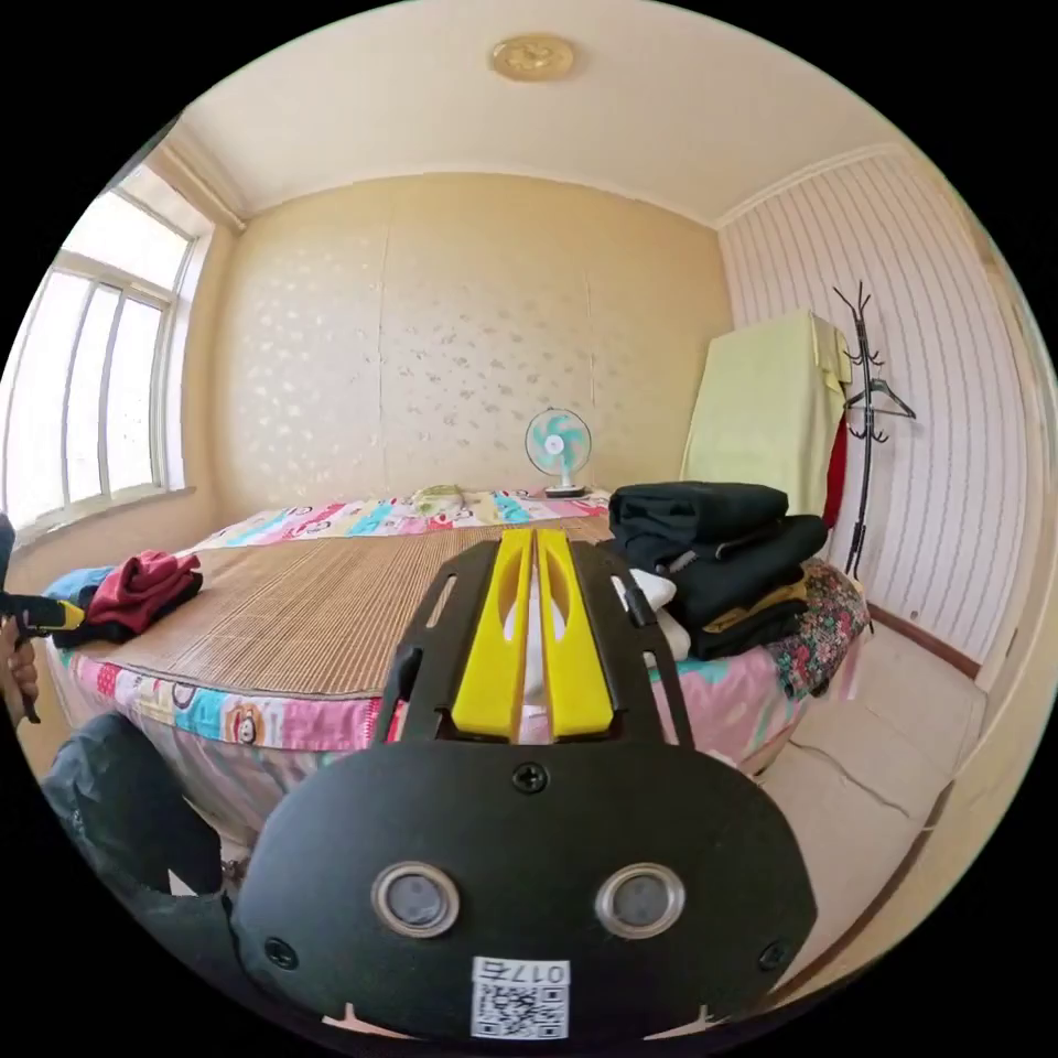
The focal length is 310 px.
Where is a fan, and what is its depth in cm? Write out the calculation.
Position in the image: (556, 442)
Endpoints: (527, 452), (590, 452)
Size in the image = 590 - 527 = 63 px
Actual size: about 37.3 cm
Depth = focal length * actual size / size in the image = 310 * 37.3 / 63 = 183.5 cm
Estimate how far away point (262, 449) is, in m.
1.64
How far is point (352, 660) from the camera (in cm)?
44.9
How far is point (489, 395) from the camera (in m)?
1.85
